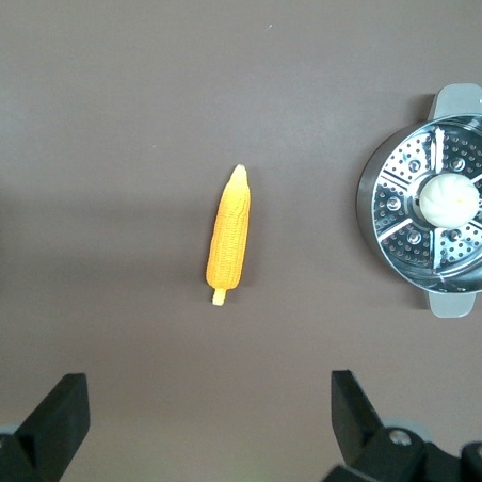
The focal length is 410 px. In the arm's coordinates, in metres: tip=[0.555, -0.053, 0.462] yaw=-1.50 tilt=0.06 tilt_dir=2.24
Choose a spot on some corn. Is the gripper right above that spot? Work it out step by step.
Corn: at (229, 237)
Where the gripper would land: (241, 226)
Offset right in the picture ≈ -0.017 m
Offset up in the picture ≈ -0.014 m
Picture right, in the arm's axes = (cos(yaw), sin(yaw)) = (cos(-1.50), sin(-1.50)) = (0.071, -0.997)
Picture up, in the arm's axes = (-sin(yaw), cos(yaw)) = (0.997, 0.071)
Move = offset right × picture right + offset up × picture up = -0.017 × (0.071, -0.997) + (-0.014) × (0.997, 0.071) = (-0.015, 0.016) m
Target = tip + move = (0.555, -0.053) + (-0.015, 0.016) = (0.540, -0.037) m
Length of the move = √((-0.015)² + 0.016²) = 0.022 m
Lined up (within 0.02 m)? 0.022 ≥ 0.02, so no
